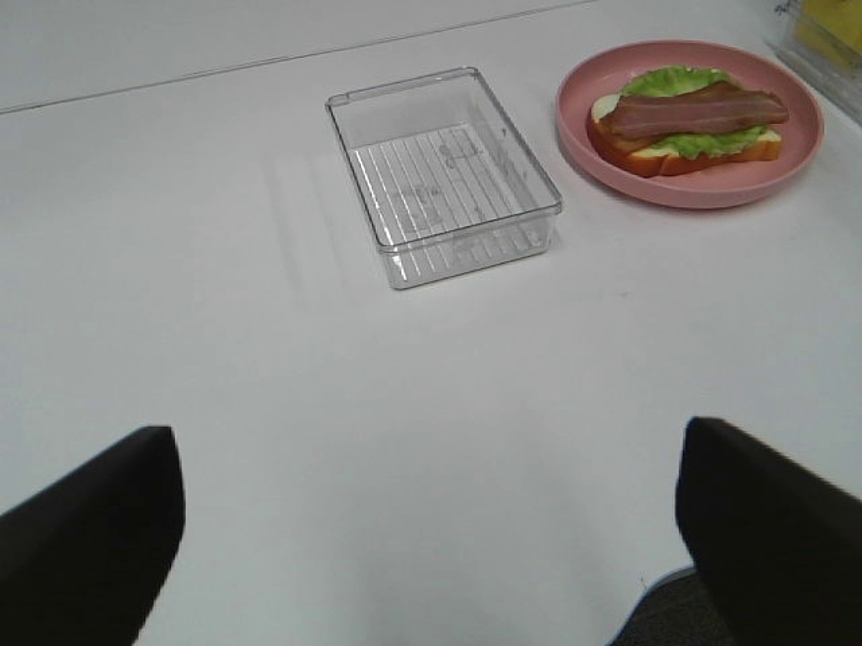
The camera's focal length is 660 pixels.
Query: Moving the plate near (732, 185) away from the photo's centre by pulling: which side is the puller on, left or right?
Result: right
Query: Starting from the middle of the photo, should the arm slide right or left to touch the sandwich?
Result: right
